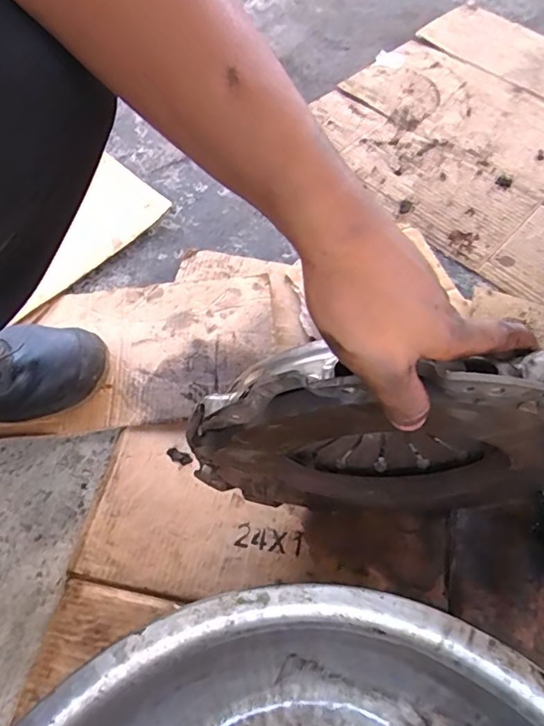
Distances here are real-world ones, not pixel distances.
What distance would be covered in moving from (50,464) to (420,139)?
734 mm

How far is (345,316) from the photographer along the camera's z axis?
0.764 feet

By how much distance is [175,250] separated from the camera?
27.92 inches

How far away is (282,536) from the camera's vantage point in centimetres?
52.7

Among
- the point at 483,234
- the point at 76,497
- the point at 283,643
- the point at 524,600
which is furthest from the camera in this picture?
the point at 483,234

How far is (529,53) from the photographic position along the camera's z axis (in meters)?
0.910

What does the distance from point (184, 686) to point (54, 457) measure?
276 millimetres

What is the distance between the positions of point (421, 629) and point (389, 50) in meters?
0.982

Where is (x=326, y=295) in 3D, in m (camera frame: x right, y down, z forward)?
(0.025, -0.032, 0.232)

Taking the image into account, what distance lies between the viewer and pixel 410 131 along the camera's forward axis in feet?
2.695

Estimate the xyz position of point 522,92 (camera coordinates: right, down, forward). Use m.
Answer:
(0.449, -0.486, 0.861)

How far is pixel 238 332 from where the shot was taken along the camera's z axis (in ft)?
2.028

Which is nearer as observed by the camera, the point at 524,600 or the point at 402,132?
the point at 524,600

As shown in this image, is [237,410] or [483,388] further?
[237,410]

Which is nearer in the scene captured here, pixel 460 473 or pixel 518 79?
pixel 460 473

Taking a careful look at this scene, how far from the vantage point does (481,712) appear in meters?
0.396

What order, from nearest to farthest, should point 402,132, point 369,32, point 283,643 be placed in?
point 283,643, point 402,132, point 369,32

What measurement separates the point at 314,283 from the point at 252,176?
56 mm

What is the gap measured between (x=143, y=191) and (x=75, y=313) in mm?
217

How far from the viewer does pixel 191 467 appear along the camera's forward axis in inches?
22.11

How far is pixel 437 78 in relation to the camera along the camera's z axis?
892mm

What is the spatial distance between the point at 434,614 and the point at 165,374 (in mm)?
385

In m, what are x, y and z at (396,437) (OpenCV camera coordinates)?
(0.114, 0.067, 0.462)
